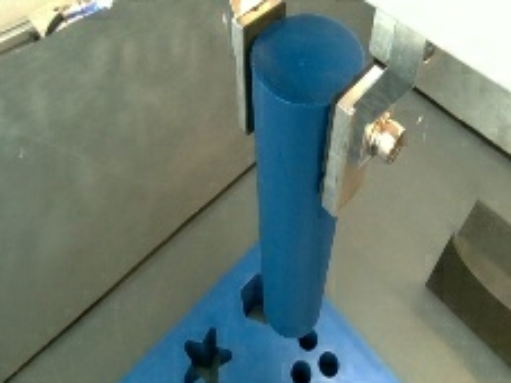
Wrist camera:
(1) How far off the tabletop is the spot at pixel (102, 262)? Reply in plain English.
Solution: The spot at pixel (102, 262) is 24mm above the tabletop.
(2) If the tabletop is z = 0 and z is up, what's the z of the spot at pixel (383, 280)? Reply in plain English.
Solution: The spot at pixel (383, 280) is 0mm above the tabletop.
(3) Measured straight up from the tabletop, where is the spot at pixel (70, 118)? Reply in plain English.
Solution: Relative to the tabletop, the height of the spot at pixel (70, 118) is 115mm.
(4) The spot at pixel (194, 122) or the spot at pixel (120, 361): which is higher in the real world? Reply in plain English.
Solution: Of the spot at pixel (194, 122) and the spot at pixel (120, 361), the spot at pixel (194, 122) is higher.
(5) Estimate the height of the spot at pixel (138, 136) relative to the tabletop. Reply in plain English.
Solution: Measured up from the tabletop, the spot at pixel (138, 136) is at 81mm.
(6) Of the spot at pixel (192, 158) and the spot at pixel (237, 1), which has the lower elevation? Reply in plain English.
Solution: Of the spot at pixel (192, 158) and the spot at pixel (237, 1), the spot at pixel (192, 158) is lower.
